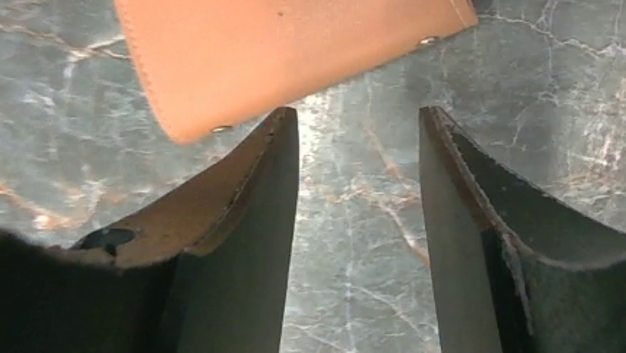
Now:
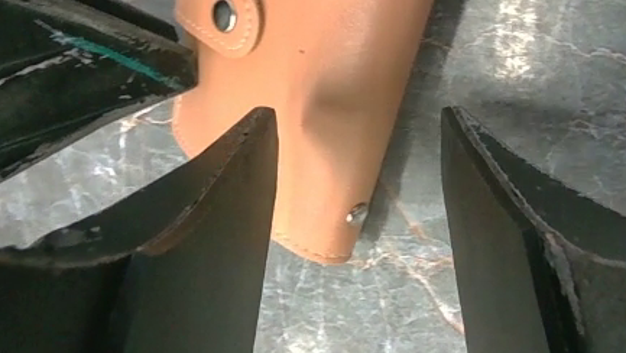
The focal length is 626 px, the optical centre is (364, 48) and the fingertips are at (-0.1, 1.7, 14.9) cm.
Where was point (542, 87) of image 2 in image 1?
[521, 63]
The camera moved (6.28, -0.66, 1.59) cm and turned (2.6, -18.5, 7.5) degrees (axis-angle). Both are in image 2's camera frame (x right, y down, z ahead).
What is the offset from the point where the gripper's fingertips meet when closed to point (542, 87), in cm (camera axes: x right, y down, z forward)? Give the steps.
Match in image 1: (521, 63)
Lens distortion: small
Without the rotation = (521, 63) rotated by (-2.6, 18.5, -7.5) degrees = (767, 58)
Parallax in x = 767 − 542 = 225 px
Pixels from centre = 767 − 364 = 403 px
Depth = (focal length × move right − pixels from centre × move ahead) ÷ parallax = (626 × 6.28 − 403 × 1.59) ÷ 225 = (3931.28 − 640.77) ÷ 225 = 3290.51 ÷ 225 = 14.6 cm
Right of the camera = (x − centre x) × depth ÷ focal length = (542 − 364) × 14.6 ÷ 626 = 4.2 cm
Down from the camera = (y − centre y) × depth ÷ focal length = (87 − 48) × 14.6 ÷ 626 = 0.9 cm
Offset = (right, down, depth) − fingertips = (4.2, 0.9, 14.6) − (-0.1, 1.7, 14.9) = (4.3, -0.8, -0.3) cm
Is that point where the fingertips would close? maybe
